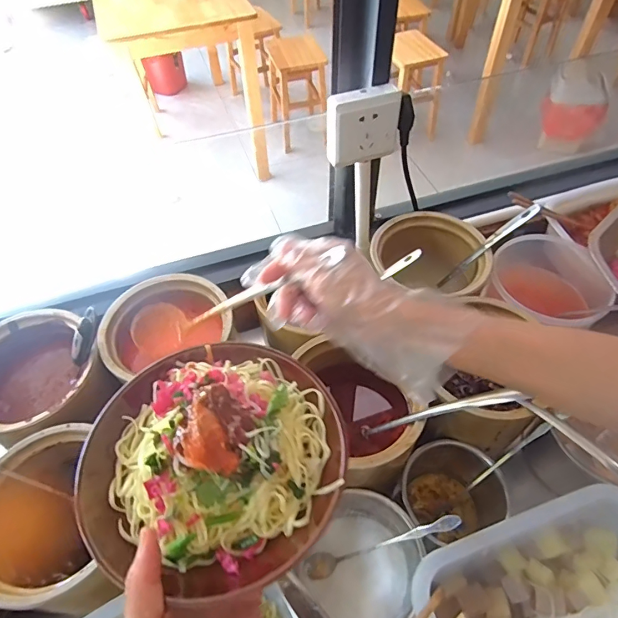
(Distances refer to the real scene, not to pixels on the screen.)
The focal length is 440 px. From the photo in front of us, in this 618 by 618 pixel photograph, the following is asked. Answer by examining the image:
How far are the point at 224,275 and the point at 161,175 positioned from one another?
1.956 m

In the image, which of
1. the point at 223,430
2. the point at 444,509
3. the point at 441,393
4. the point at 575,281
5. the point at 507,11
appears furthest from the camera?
the point at 507,11

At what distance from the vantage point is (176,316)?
20.80 inches

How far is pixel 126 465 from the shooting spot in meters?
0.331

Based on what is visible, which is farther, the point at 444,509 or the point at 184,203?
the point at 184,203

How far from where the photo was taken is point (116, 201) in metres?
2.239

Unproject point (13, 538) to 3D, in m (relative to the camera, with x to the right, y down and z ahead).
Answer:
(-0.302, 0.234, 0.453)

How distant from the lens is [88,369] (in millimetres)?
515

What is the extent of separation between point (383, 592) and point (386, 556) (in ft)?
0.110

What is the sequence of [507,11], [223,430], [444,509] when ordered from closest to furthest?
[223,430], [444,509], [507,11]

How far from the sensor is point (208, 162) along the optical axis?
2587 millimetres

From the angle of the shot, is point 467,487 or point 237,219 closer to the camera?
point 467,487

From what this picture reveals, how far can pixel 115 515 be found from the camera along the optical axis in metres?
0.306

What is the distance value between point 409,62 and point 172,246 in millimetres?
1657

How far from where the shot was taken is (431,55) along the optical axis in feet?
7.875

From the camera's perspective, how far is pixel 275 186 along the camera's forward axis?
2580 mm

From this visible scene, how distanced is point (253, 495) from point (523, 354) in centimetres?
22.2

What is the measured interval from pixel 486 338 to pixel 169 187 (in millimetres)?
2397

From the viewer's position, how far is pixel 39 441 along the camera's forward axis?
46.7 centimetres

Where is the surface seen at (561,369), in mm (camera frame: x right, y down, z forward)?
(186, 45, 327)

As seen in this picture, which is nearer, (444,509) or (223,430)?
(223,430)

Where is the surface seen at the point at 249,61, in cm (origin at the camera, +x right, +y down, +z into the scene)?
(-26.1, -109.3, 195.5)

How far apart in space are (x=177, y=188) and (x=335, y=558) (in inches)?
91.57
